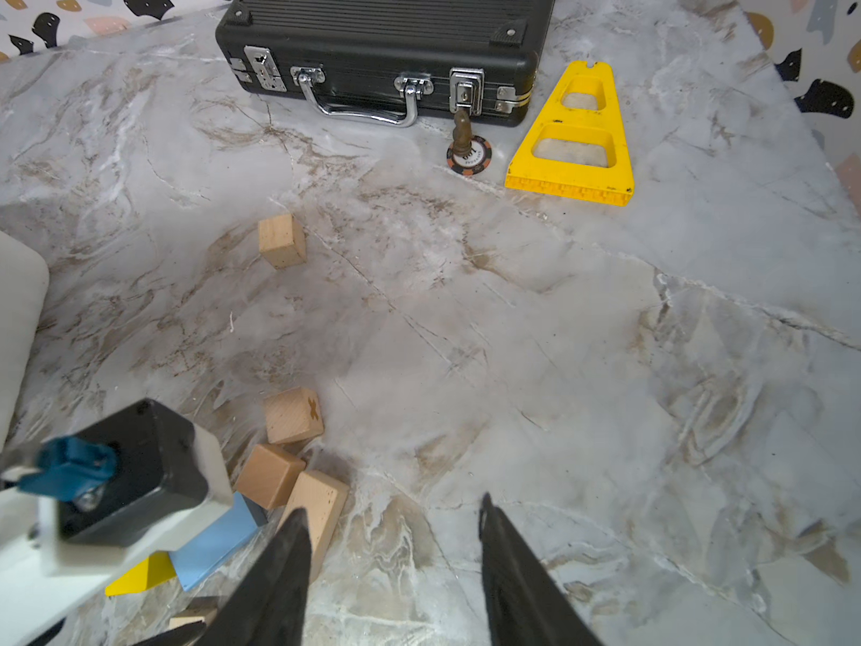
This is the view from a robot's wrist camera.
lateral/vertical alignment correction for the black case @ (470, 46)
right 0.055 m, up 0.141 m
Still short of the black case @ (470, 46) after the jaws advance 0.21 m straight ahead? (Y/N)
Y
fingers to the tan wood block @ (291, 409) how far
~0.171 m
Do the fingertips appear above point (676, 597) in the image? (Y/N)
Y
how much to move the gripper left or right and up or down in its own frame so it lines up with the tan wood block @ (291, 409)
left 0.074 m, down 0.075 m
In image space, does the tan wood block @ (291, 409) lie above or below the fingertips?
above
